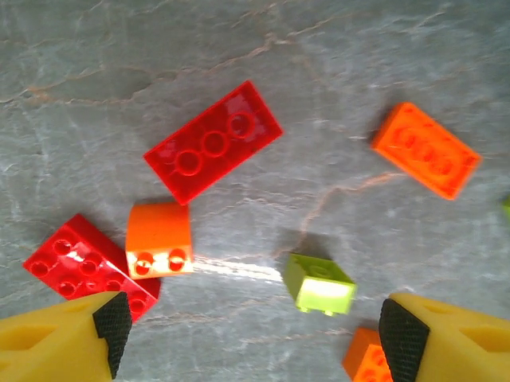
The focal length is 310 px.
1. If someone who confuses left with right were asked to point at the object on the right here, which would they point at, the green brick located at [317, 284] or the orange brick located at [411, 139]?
the green brick
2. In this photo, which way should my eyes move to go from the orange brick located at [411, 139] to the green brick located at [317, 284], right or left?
left
